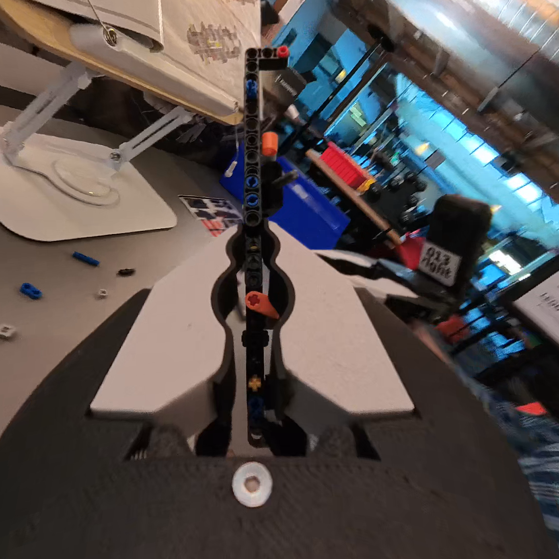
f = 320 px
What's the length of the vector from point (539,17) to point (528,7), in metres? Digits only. 0.13
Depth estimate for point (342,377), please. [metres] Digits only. 0.07
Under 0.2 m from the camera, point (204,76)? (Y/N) N.
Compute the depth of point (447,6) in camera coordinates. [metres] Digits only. 3.46
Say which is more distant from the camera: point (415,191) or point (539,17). point (539,17)
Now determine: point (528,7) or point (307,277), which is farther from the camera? point (528,7)
